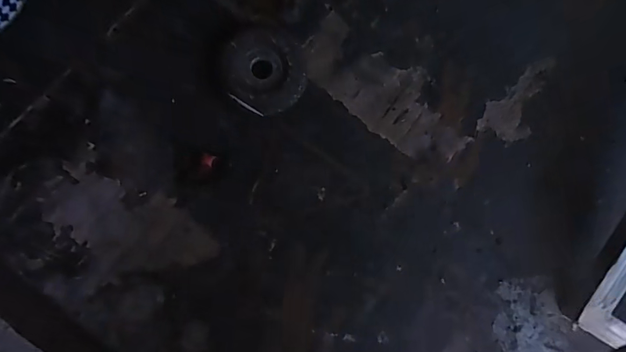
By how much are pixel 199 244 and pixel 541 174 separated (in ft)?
0.932

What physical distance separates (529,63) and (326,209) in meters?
0.216

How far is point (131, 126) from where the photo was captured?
0.316 meters

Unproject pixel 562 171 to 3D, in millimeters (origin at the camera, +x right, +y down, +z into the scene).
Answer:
(210, -3, 355)

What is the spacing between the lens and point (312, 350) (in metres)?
0.316

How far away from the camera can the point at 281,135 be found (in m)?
0.327

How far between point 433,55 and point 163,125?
0.224 meters

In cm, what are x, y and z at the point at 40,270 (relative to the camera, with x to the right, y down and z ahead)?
(-19.3, 6.7, 30.0)

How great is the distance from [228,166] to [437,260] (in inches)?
7.10

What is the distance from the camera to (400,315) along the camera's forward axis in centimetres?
32.9

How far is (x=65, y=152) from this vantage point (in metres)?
0.308

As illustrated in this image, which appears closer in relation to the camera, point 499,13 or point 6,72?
point 6,72

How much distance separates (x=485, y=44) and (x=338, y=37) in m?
0.126

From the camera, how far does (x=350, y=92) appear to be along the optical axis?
1.120ft

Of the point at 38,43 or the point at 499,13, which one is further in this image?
the point at 499,13

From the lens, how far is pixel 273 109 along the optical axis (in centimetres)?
32.5

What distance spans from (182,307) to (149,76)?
17.6cm

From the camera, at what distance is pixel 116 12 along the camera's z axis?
1.068 feet

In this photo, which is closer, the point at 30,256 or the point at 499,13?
the point at 30,256

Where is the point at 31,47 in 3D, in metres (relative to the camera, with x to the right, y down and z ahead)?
(-0.208, -0.095, 0.313)

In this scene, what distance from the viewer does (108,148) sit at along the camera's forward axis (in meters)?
0.314
